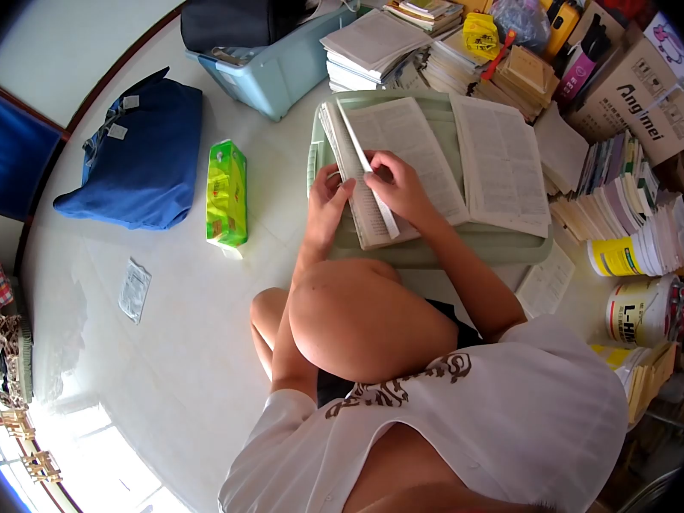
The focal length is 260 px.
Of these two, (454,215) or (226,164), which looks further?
(226,164)

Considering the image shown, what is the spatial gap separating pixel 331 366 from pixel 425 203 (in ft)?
0.86

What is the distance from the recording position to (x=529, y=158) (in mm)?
477

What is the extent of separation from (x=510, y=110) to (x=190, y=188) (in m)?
1.04

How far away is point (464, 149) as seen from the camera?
18.62 inches

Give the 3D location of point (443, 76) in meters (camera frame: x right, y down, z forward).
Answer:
(0.408, -0.722, 0.814)

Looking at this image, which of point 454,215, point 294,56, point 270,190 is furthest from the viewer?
point 270,190

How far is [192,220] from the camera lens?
0.88 metres

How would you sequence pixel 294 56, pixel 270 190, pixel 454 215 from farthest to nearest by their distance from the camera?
pixel 270 190 > pixel 294 56 > pixel 454 215

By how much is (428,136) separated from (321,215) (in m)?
0.28

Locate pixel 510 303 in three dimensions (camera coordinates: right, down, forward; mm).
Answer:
(269, 76, 353)

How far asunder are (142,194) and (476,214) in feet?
3.04

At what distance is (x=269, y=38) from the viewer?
539mm

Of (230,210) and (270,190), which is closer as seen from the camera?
(230,210)

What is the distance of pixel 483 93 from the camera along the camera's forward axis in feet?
2.33

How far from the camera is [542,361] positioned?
200mm

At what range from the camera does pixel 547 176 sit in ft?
2.24

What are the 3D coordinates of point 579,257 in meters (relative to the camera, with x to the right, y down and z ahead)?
(0.993, 0.005, 0.761)

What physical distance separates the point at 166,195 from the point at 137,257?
1.255 feet

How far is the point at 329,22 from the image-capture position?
629mm

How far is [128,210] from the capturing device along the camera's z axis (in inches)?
25.25

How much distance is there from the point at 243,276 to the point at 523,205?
829 millimetres

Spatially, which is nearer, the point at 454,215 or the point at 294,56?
the point at 454,215
